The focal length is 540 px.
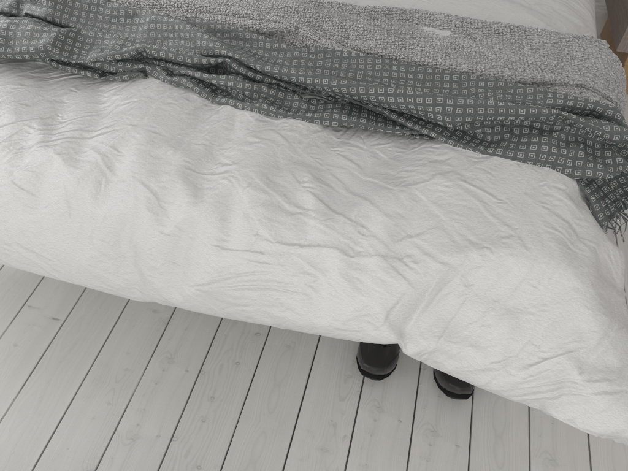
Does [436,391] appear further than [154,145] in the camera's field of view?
Yes

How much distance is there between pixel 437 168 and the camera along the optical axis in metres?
1.22

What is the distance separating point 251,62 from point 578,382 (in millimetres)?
1023

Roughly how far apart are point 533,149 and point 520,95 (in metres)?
0.17

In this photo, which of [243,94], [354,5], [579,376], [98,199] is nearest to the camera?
[579,376]

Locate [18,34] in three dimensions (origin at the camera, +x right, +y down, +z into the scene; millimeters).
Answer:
(-778, -529, 1429)

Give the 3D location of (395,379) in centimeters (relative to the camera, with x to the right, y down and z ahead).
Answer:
(22, 39, 146)

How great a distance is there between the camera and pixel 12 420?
137 cm

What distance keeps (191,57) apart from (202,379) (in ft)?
2.74

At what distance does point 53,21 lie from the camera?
1.54 meters

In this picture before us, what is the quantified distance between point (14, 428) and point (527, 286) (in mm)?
1259

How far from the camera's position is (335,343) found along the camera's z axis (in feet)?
5.01

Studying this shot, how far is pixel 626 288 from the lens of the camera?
167cm

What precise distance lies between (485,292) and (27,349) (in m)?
1.22

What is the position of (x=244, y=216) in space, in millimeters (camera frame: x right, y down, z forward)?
(-149, -41, 1161)

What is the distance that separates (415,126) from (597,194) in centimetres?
43

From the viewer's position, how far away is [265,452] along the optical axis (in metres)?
1.33

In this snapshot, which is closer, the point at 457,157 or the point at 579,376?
the point at 579,376

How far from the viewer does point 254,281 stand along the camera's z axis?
114 centimetres

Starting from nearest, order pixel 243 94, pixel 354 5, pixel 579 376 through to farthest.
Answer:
pixel 579 376, pixel 243 94, pixel 354 5

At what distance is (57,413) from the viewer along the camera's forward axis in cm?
138

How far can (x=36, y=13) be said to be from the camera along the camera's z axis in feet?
5.06

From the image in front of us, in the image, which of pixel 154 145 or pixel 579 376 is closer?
pixel 579 376
